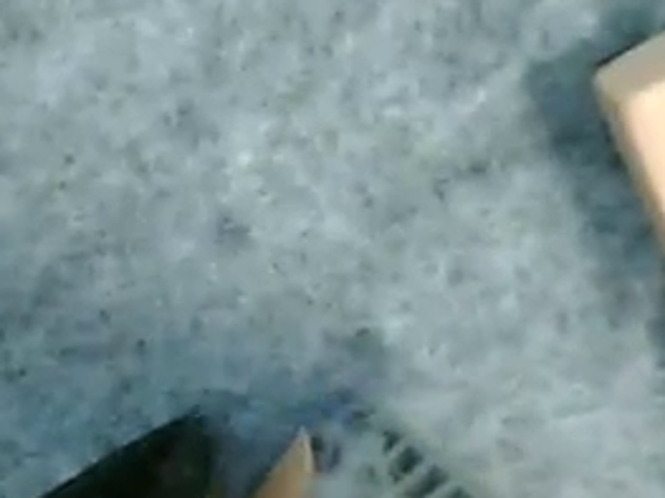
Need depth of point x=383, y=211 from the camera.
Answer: approx. 10.5 cm
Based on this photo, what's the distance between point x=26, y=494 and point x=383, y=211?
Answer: approx. 4.8 cm
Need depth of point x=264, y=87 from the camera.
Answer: approx. 9.8 cm
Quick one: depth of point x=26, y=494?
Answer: approx. 11.7 cm
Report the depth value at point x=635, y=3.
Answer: approx. 9.7 cm
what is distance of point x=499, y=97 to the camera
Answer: approx. 10.0 cm
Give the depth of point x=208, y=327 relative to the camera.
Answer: approx. 10.9 cm
